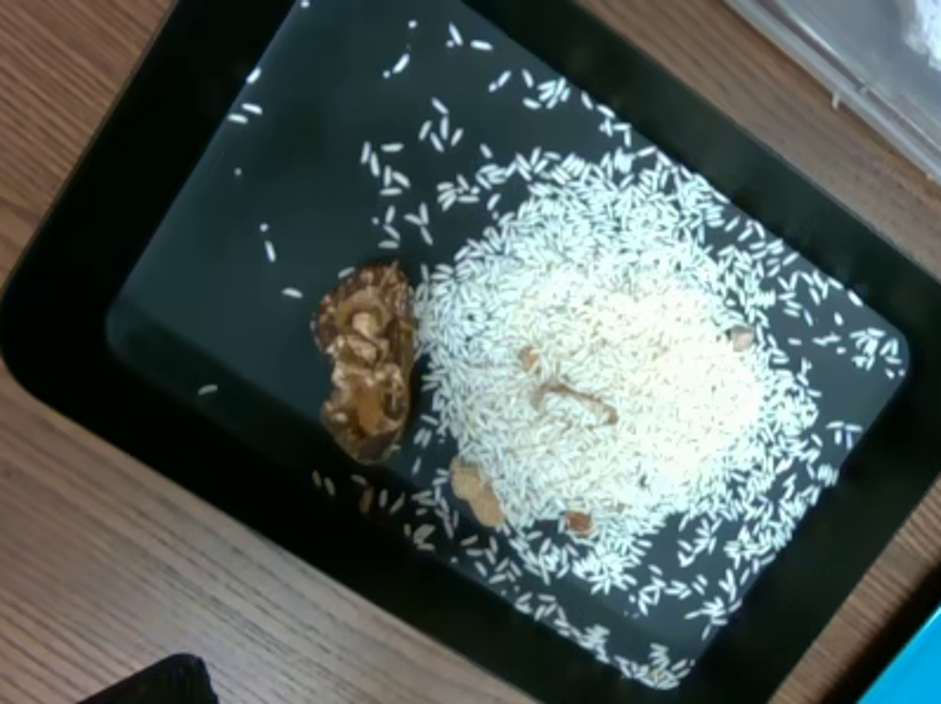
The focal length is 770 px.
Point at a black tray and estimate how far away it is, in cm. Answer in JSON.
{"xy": [183, 308], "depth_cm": 26.0}
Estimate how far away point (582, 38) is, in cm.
24.2
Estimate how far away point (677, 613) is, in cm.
29.2
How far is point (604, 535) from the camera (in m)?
0.284
